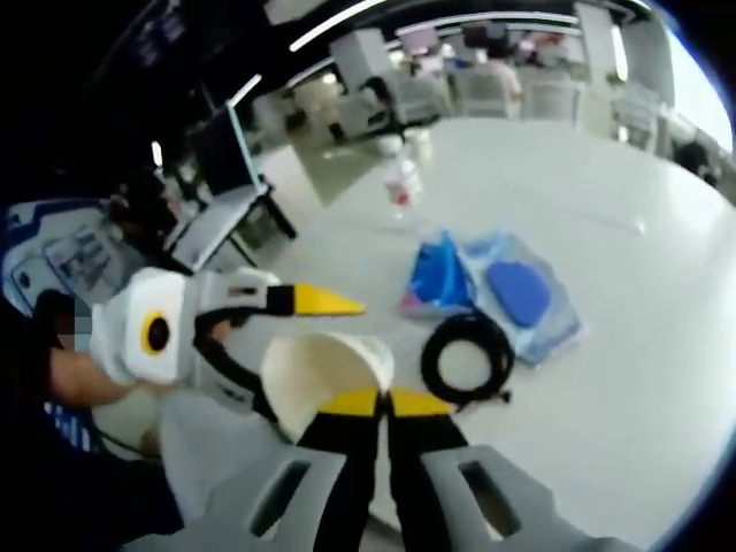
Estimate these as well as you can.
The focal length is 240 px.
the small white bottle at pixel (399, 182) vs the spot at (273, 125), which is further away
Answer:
spot at (273, 125)
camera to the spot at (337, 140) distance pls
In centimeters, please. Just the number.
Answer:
424.5
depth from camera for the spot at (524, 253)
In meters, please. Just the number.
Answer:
0.316
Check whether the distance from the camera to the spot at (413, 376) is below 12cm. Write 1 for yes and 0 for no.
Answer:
0
